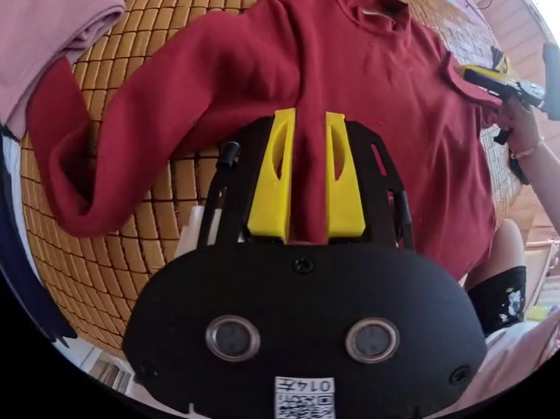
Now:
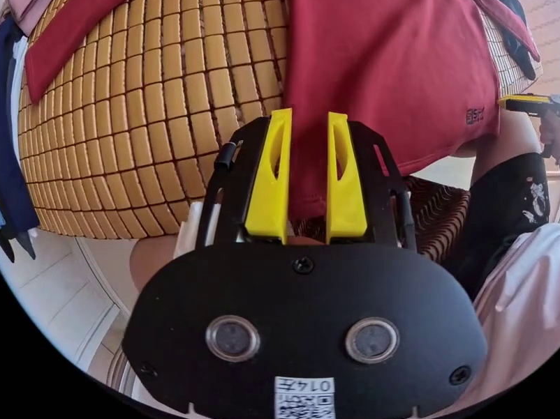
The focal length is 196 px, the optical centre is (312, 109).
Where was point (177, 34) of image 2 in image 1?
hidden
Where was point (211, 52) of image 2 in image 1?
hidden
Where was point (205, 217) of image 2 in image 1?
on the gripper
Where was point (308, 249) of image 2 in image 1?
on the gripper
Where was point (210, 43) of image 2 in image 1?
hidden
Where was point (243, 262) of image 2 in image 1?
on the gripper
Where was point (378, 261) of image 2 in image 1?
on the gripper
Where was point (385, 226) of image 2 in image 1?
on the gripper
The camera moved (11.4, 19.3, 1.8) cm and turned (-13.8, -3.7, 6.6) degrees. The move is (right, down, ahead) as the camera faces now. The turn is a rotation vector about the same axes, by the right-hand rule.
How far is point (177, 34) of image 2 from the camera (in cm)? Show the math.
In image 1: hidden, so can't triangulate
Depth ~ 17.2 cm
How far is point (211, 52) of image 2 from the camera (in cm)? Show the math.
In image 1: hidden, so can't triangulate
Depth ~ 18.1 cm
